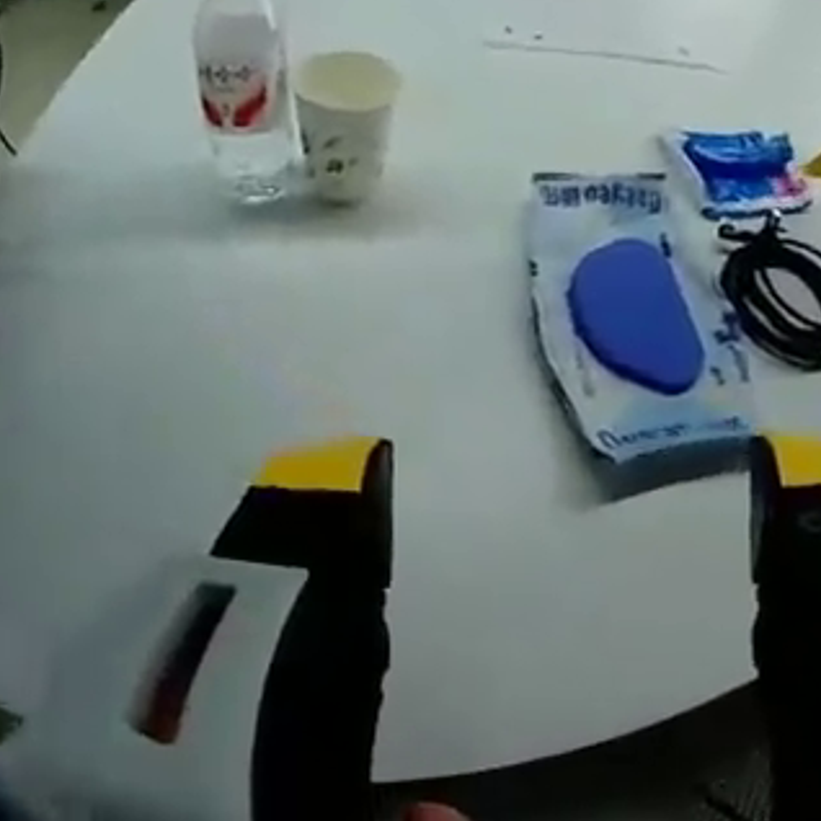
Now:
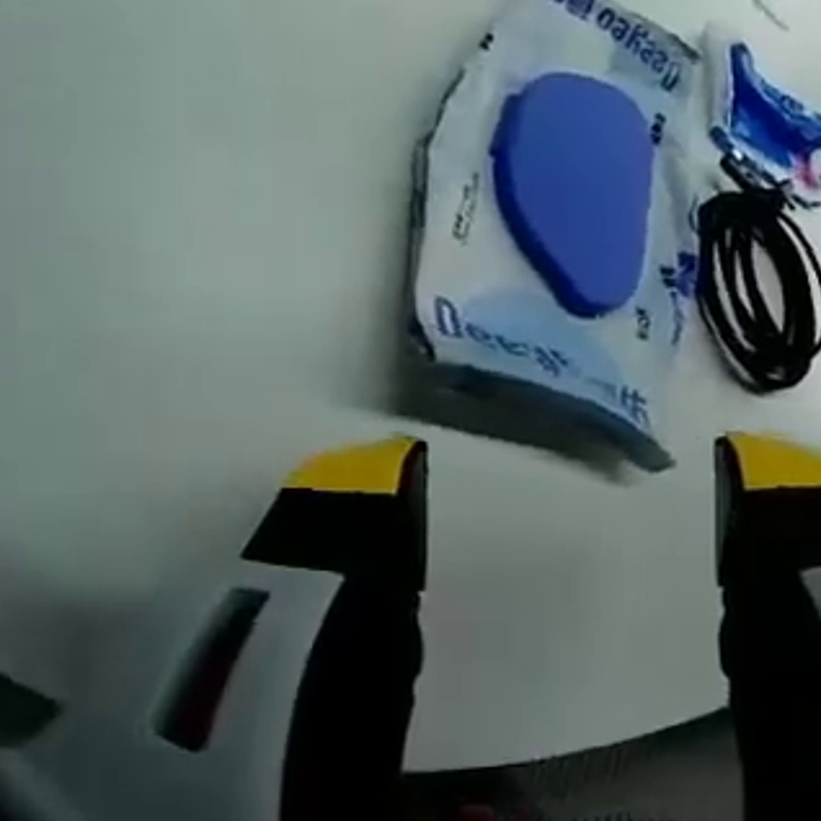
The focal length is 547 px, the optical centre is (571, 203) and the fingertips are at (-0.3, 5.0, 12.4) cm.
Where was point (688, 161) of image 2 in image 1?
[695, 248]
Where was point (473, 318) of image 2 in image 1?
[622, 431]
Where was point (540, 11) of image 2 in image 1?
[550, 221]
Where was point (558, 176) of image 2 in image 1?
[622, 321]
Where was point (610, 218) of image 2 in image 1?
[665, 324]
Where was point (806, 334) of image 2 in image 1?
out of view
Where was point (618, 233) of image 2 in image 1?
[675, 331]
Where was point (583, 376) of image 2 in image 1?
[695, 427]
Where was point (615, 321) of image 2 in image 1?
[701, 384]
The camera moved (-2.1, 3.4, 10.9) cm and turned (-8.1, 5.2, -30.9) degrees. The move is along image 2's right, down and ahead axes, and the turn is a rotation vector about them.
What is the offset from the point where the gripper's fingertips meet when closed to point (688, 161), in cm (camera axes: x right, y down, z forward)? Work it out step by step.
Same point in image 1: (695, 248)
Lens distortion: small
Without the rotation = (695, 248) rotated by (8.1, -5.2, 30.9) degrees = (626, 217)
Shift in x = 626 - 688 = -62 px
Pixels from centre = 626 - 571 = 55 px
Depth = (focal length * move right - pixels from centre * move ahead) / shift = (547 * (-2.1) - 55 * 10.9) / (-62) = (-1148.7 - 599.5) / (-62) = -1748.2 / (-62) = 28.2 cm
Right of the camera = (x - centre x) * depth / focal length = (688 - 571) * 28.2 / 547 = 6.0 cm
Down from the camera = (y - centre y) * depth / focal length = (161 - 203) * 28.2 / 547 = -2.2 cm
Offset = (right, down, depth) - fingertips = (6.0, -2.2, 28.2) - (-0.3, 5.0, 12.4) = (6.3, -7.2, 15.8) cm
Between the fingers? no
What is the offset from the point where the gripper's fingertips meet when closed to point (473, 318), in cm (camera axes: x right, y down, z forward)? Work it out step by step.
Same point in image 1: (622, 431)
Lens distortion: too large to triangulate
Depth ~ 15.3 cm
Right of the camera = (x - centre x) * depth / focal length = (473 - 571) * 15.3 / 547 = -2.7 cm
Down from the camera = (y - centre y) * depth / focal length = (318 - 203) * 15.3 / 547 = 3.2 cm
Offset = (right, down, depth) - fingertips = (-2.7, 3.2, 15.3) - (-0.3, 5.0, 12.4) = (-2.4, -1.8, 2.9) cm
Between the fingers? no
